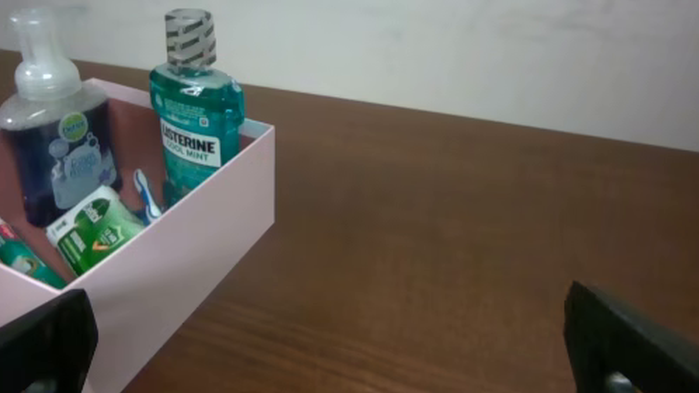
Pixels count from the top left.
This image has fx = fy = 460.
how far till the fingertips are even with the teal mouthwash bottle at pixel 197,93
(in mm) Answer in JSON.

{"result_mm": 221}

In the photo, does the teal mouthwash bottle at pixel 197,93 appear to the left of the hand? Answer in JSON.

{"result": true}

